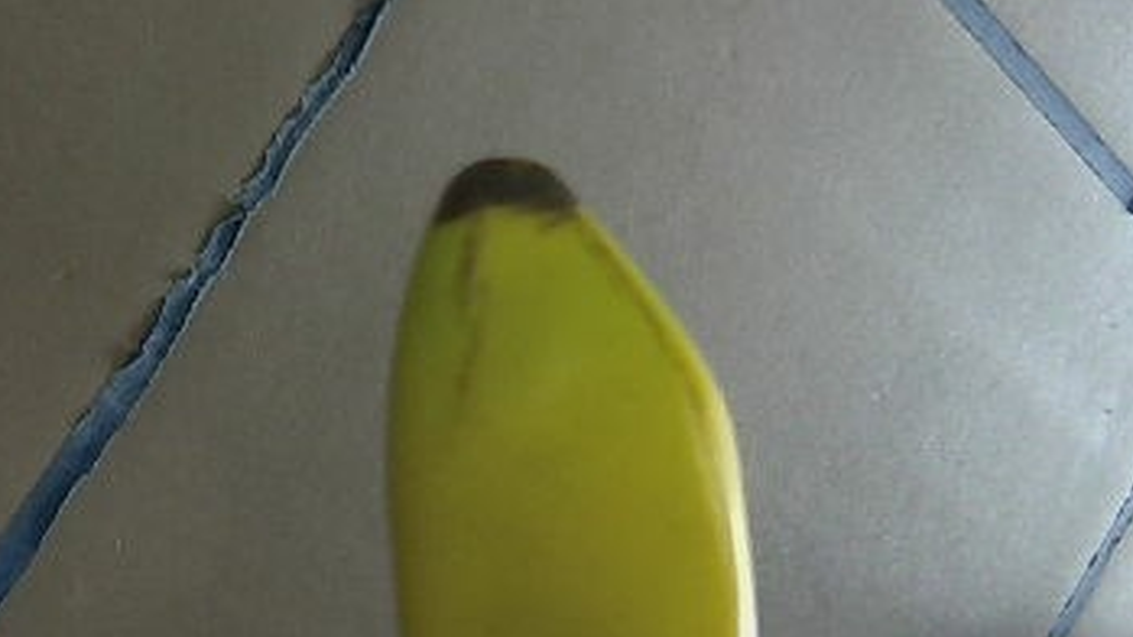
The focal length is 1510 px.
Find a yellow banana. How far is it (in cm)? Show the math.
Position in the image: (566, 489)
Edge pixels: (393, 538), (742, 508)
Size in pixels = sqrt((742 - 393)^2 + (538 - 508)^2) = 350 px
Physical size: about 3.0 cm
Depth = focal length * physical size / size in pixels = 1510 * 3.0 / 350 = 12.9 cm
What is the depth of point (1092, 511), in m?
0.56
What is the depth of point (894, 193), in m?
0.47
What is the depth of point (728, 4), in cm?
41.5
